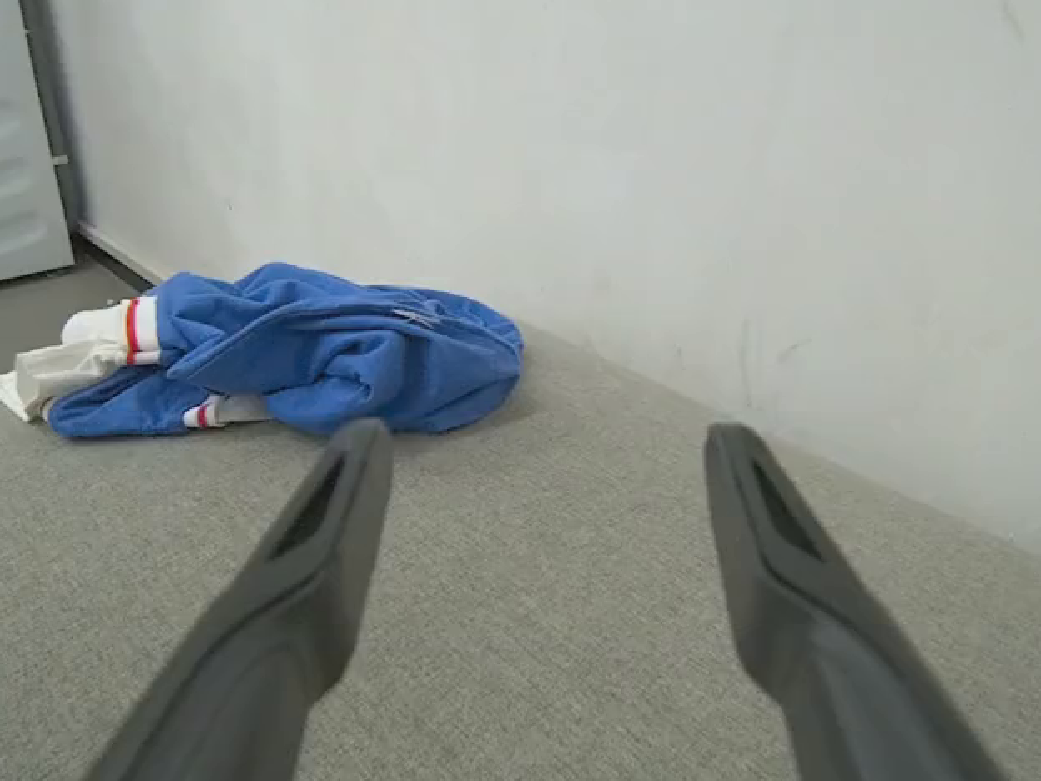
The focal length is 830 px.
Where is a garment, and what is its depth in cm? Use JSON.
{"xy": [342, 349], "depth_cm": 40.4}
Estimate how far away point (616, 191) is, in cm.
66.0
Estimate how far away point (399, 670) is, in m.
0.275
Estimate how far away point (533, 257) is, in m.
0.756
